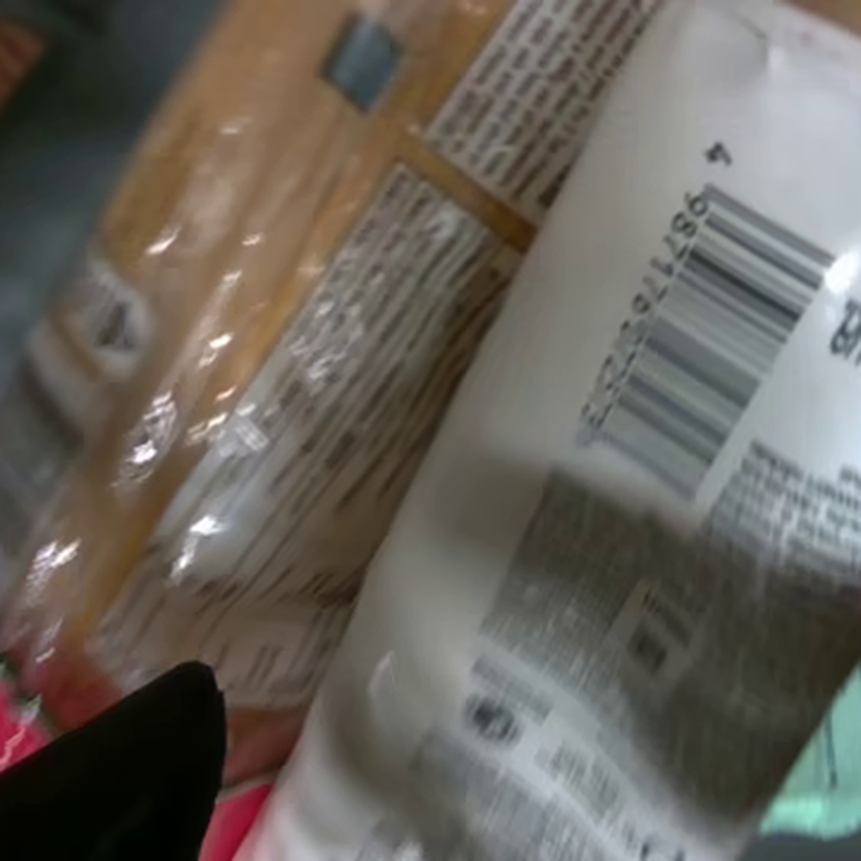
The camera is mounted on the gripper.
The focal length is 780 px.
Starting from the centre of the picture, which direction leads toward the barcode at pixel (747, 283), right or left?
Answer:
Right.
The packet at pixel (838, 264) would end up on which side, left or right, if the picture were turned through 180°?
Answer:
Left.
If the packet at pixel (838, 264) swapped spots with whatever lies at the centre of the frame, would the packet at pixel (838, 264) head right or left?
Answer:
Left.
